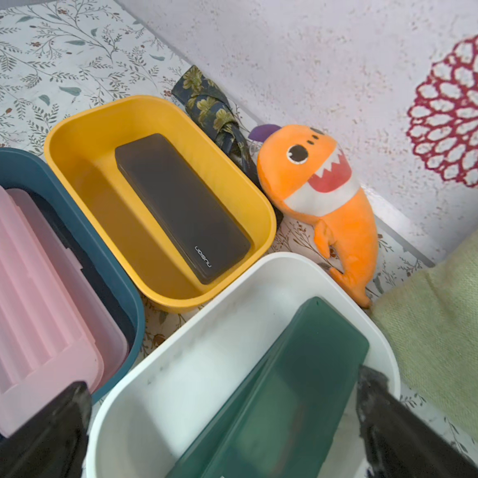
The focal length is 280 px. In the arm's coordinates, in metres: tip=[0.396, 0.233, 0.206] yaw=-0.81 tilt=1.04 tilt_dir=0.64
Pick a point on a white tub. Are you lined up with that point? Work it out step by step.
White tub: pixel (196, 372)
Where the gripper would land, going straight down: (183, 417)
Gap right in the image ≈ 0.010 m
Gap up in the image ≈ 0.036 m
Image right, in the arm's axes = (cos(yaw), sin(yaw)) = (cos(-0.81), sin(-0.81)) = (0.689, -0.724)
Image up, in the arm's axes = (-sin(yaw), cos(yaw)) = (0.724, 0.689)
Move = gap right · image right + gap up · image up = 0.010 · (0.689, -0.724) + 0.036 · (0.724, 0.689) = (0.033, 0.018) m
Target = tip + move = (0.396, 0.233) + (0.033, 0.018) = (0.429, 0.251) m
Length of the move = √(0.033² + 0.018²) = 0.038 m
Lined up (within 0.02 m)? 0.038 ≥ 0.02, so no
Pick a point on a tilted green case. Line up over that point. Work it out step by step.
Tilted green case: pixel (282, 392)
Where the gripper would land, going straight down: (183, 417)
Gap right in the image ≈ 0.080 m
Gap up in the image ≈ 0.017 m
Image right, in the arm's axes = (cos(yaw), sin(yaw)) = (cos(-0.81), sin(-0.81)) = (0.689, -0.724)
Image up, in the arm's axes = (-sin(yaw), cos(yaw)) = (0.724, 0.689)
Move = gap right · image right + gap up · image up = 0.080 · (0.689, -0.724) + 0.017 · (0.724, 0.689) = (0.067, -0.046) m
Target = tip + move = (0.396, 0.233) + (0.067, -0.046) = (0.463, 0.187) m
Length of the move = √(0.067² + (-0.046)²) = 0.081 m
Lined up before moving (within 0.02 m)? 0.081 ≥ 0.02, so no
